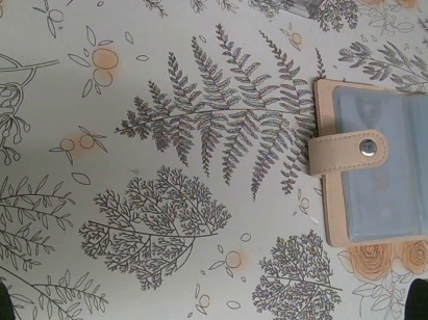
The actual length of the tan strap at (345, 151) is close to 4.5 cm.
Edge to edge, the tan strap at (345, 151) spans 2.1 cm.
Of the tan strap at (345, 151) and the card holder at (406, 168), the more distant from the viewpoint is the card holder.
